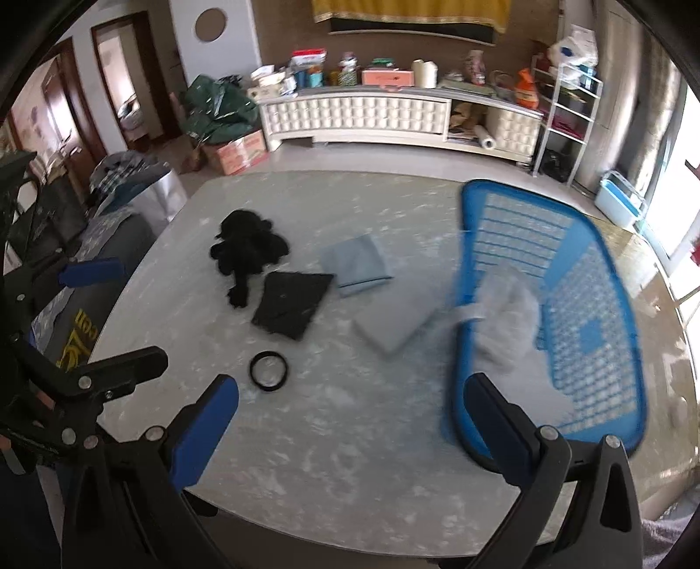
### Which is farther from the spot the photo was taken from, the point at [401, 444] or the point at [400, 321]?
point at [400, 321]

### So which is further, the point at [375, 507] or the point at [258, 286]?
point at [258, 286]

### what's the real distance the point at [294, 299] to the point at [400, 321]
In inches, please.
5.2

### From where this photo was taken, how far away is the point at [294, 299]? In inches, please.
12.8

